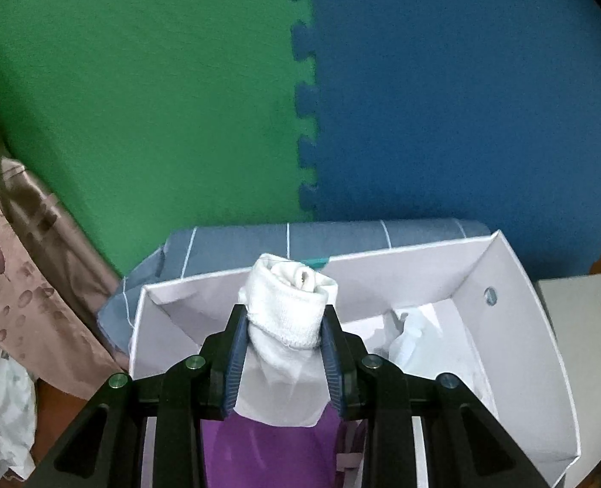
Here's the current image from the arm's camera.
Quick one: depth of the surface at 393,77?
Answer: 9.2 inches
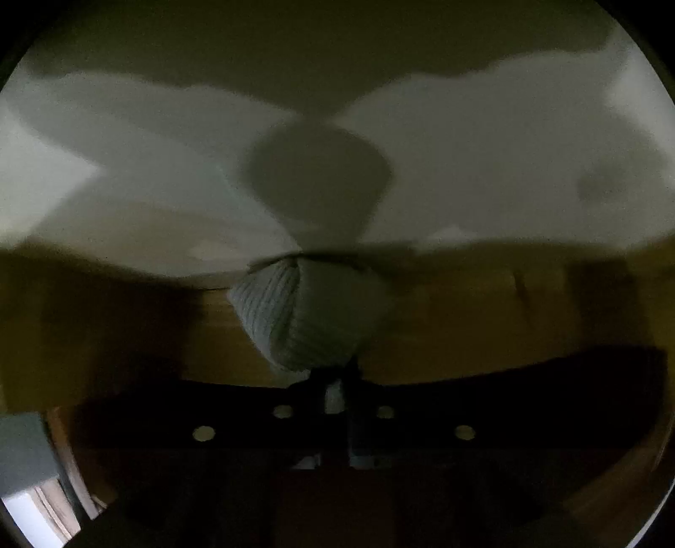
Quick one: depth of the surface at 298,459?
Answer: 2.3 inches
